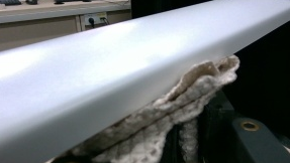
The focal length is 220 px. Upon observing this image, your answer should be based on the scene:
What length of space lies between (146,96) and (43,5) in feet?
5.49

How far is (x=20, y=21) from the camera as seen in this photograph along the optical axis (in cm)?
139.8

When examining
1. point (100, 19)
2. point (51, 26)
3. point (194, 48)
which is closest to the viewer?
point (194, 48)

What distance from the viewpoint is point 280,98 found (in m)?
1.02

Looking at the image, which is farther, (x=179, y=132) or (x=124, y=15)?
(x=124, y=15)

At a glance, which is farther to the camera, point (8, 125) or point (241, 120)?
point (241, 120)

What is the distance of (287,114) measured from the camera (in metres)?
1.01

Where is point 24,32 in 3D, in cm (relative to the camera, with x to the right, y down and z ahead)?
(-75.2, -30.9, 143.6)

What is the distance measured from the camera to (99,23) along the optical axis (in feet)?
5.45

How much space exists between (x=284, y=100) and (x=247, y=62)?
25.9 cm

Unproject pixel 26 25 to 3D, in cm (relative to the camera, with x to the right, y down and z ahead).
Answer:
(-73.5, -35.2, 142.7)

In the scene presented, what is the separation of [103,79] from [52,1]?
70.73 inches

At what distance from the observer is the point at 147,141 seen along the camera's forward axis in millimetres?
63

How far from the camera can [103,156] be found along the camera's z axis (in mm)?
63

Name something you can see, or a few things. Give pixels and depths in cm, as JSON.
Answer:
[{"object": "beige cloth", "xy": [173, 107], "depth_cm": 6.5}]

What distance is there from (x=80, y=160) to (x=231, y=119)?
49mm

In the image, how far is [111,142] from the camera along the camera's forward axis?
6.4 cm

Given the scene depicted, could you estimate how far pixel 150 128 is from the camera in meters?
0.07
